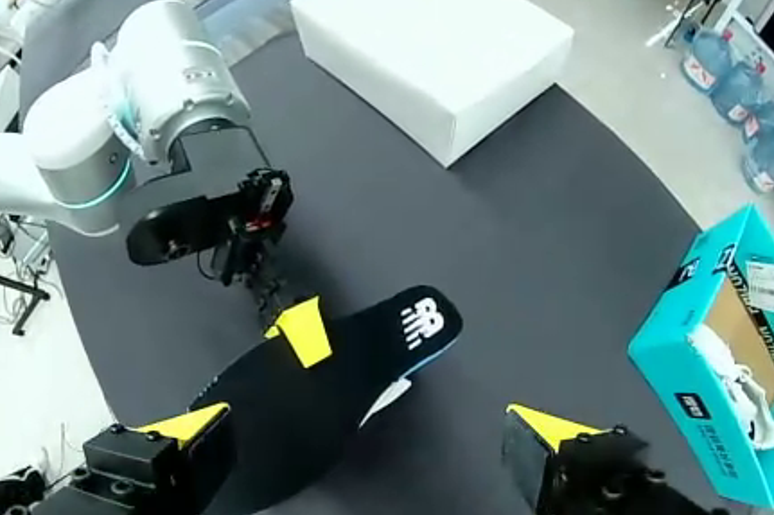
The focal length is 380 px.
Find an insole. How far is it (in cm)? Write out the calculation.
Pixel: (316, 399)
Edges: (262, 343), (353, 435)
Size in the image = √((353 - 262)² + (435 - 343)²) = 129 px
Real size ≈ 8.1 cm
Distance from the camera = focal length · real size / size in the image = 380 · 8.1 / 129 = 23.9 cm
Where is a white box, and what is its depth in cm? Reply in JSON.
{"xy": [433, 31], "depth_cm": 46.2}
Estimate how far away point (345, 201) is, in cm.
55.7
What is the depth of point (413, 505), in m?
0.437
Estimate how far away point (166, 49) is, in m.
0.242
